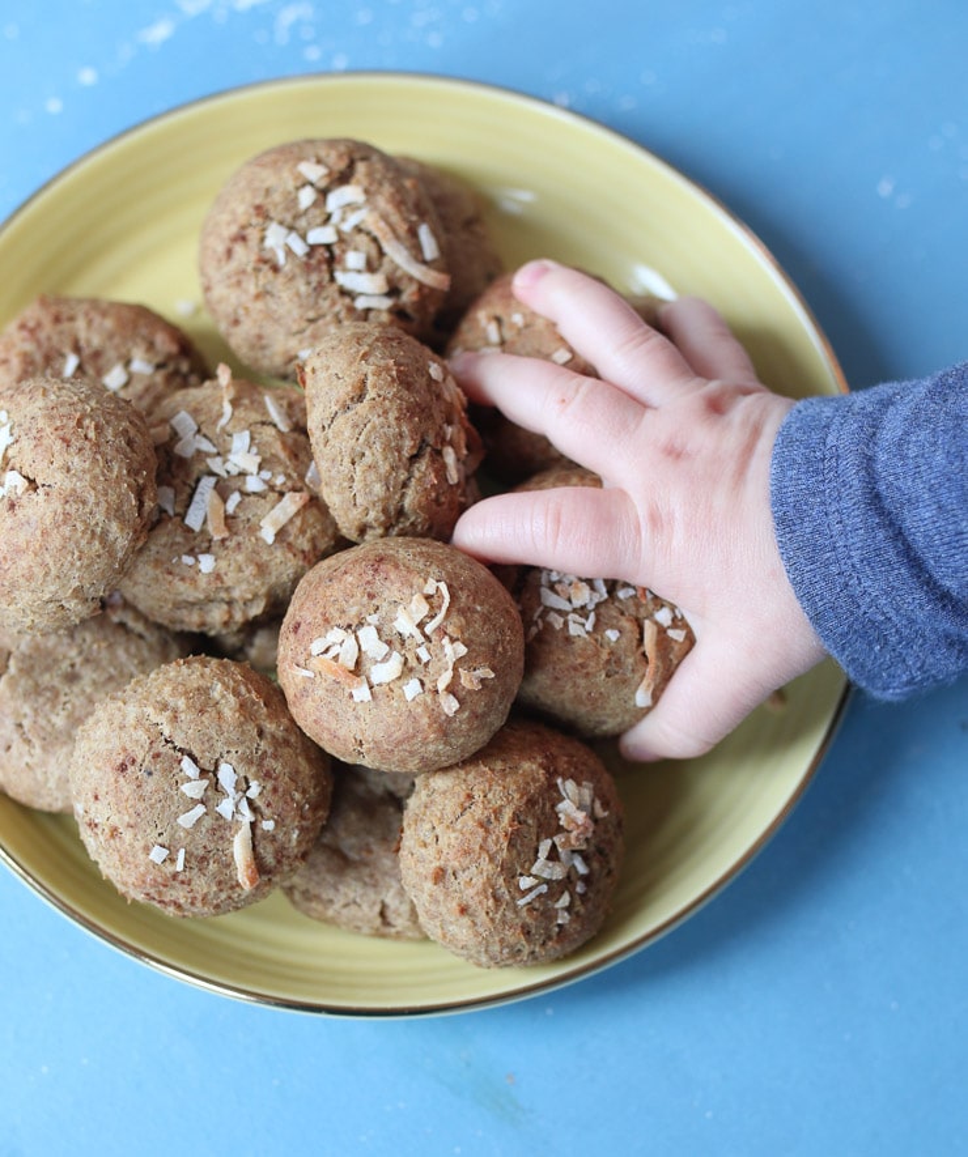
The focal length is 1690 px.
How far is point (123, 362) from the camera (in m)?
0.38
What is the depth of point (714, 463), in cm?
35.4
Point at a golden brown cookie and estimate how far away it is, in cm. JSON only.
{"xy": [593, 639], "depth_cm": 35.4}
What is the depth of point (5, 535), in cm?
32.7
